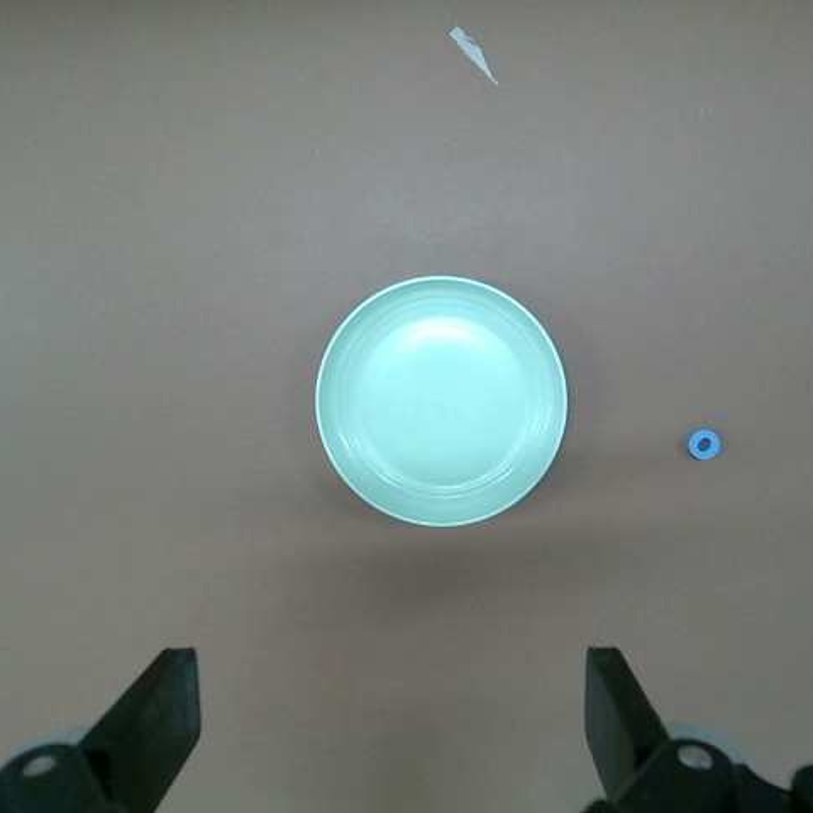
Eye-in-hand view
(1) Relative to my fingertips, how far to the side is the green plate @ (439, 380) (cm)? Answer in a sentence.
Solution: That's 1.3 cm to the right.
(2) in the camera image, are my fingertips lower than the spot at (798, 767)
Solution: No.
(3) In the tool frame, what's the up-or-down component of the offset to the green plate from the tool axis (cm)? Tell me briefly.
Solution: Just 5.7 cm up.
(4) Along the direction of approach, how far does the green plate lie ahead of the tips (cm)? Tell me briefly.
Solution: 37.5 cm from the fingertips.
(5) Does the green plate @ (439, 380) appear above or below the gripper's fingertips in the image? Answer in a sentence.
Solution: In the image, the green plate @ (439, 380) is above the gripper's fingertips.
